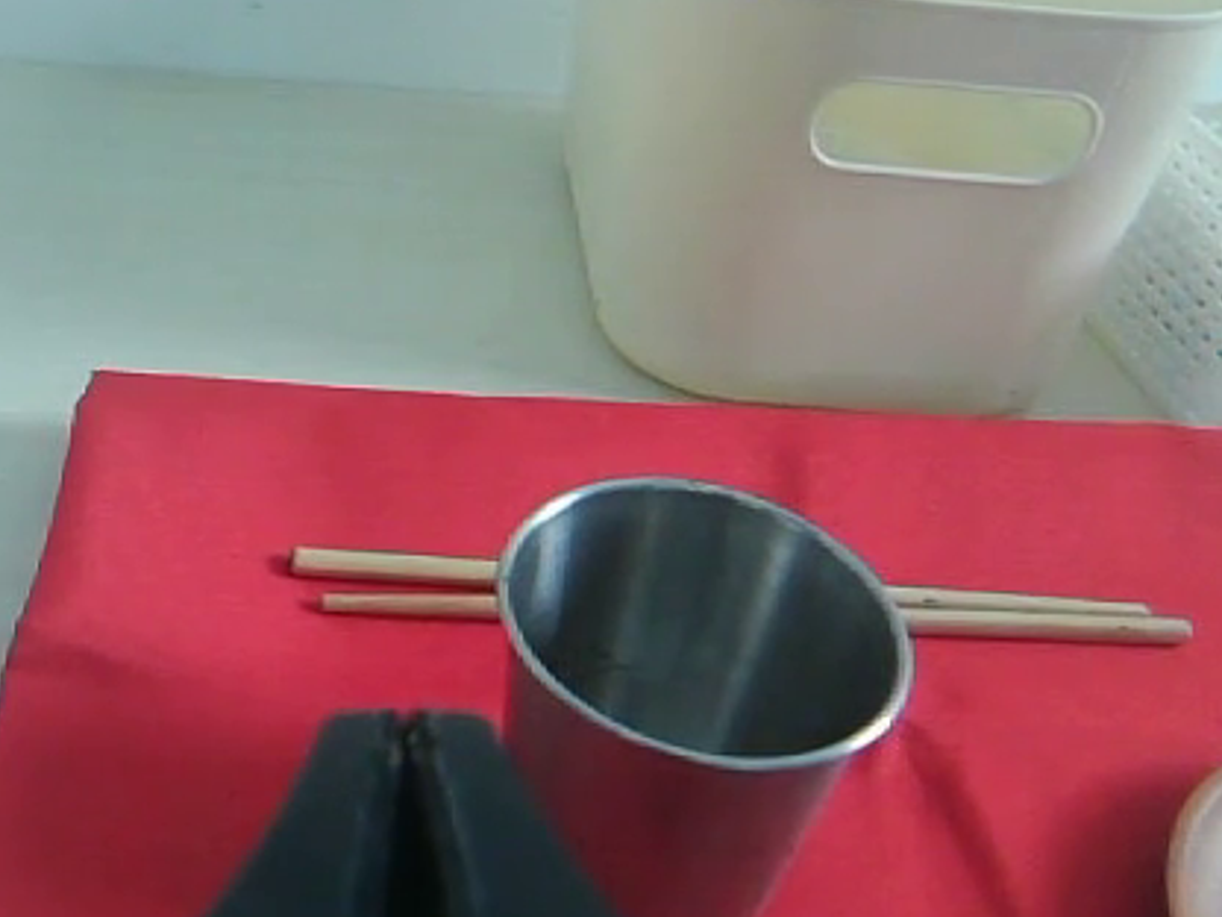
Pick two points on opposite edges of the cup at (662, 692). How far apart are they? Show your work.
Actual size ~ 6.9 cm
Endpoints: (499, 576), (820, 804)
Size in the image = sqrt((820 - 499)**2 + (804 - 576)**2) = 394 px
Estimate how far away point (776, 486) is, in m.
0.410
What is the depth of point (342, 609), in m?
0.367
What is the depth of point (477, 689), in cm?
35.4
